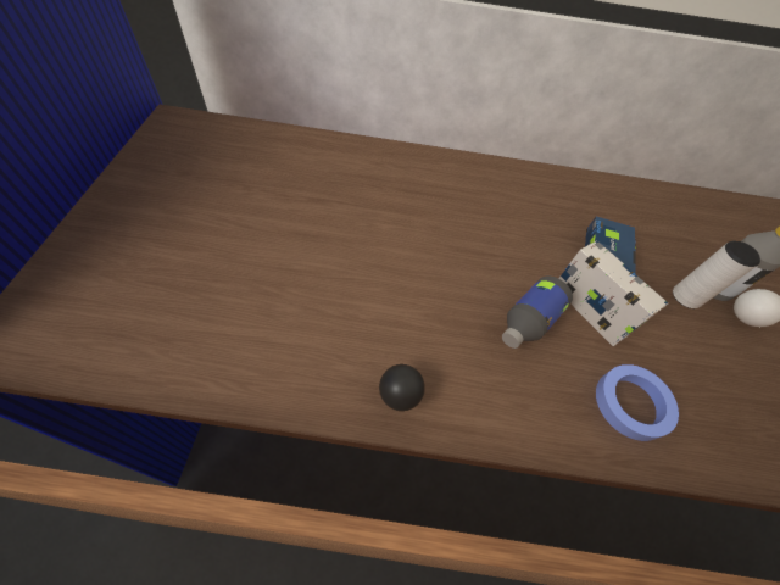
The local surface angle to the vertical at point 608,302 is 0 degrees.
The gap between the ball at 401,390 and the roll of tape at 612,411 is 27.3 cm.
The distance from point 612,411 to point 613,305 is 16.5 cm.
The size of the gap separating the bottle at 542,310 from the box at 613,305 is 2.9 cm.
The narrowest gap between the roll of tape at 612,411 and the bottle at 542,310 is 10.7 cm.
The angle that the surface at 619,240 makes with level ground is 0 degrees.
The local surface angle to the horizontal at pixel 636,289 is 1 degree.
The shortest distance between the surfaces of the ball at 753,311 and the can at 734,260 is 4.2 cm.
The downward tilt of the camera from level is 56 degrees.
